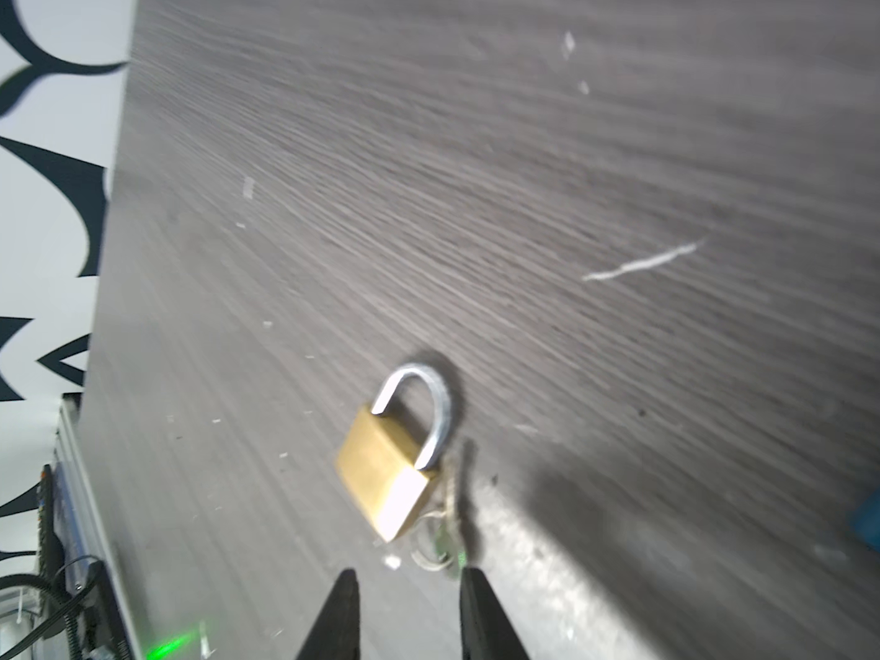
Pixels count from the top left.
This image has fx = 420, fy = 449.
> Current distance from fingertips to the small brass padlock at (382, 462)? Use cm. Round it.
~5cm
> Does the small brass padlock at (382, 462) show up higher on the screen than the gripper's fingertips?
yes
